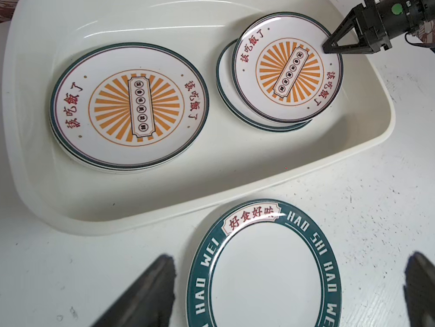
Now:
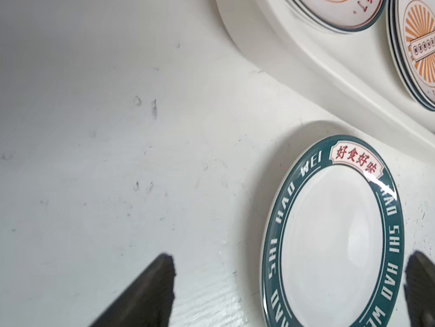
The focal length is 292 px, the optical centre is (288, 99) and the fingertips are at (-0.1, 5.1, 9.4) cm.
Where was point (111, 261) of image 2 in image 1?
out of view
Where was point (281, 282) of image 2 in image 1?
out of view
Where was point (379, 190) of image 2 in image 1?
[286, 219]
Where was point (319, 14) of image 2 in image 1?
[157, 157]
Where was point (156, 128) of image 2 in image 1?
[81, 322]
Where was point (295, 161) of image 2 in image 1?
[191, 262]
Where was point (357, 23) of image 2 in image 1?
[192, 133]
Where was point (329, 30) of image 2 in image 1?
[171, 158]
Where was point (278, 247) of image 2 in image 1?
out of view
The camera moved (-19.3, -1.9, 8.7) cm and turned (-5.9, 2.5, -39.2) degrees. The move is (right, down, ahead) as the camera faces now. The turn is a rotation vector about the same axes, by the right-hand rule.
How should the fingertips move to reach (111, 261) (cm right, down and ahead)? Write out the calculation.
Same point in image 1: out of view, so can't triangulate
Depth by eye ≈ 16.3 cm
Right of the camera ≈ -9.9 cm
Down from the camera ≈ 8.5 cm
Offset = (right, down, depth) - fingertips = (-9.9, 8.5, 16.3) - (-0.1, 5.1, 9.4) = (-9.8, 3.4, 6.9) cm
Would closing now pinch that exact spot? no
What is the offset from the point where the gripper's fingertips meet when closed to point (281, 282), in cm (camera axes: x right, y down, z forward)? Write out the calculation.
Same point in image 1: out of view, so can't triangulate
Depth by eye ≈ 22.1 cm
Right of the camera ≈ -0.6 cm
Down from the camera ≈ 13.0 cm
Offset = (right, down, depth) - fingertips = (-0.6, 13.0, 22.1) - (-0.1, 5.1, 9.4) = (-0.5, 7.9, 12.7) cm
Would closing now pinch that exact spot? no
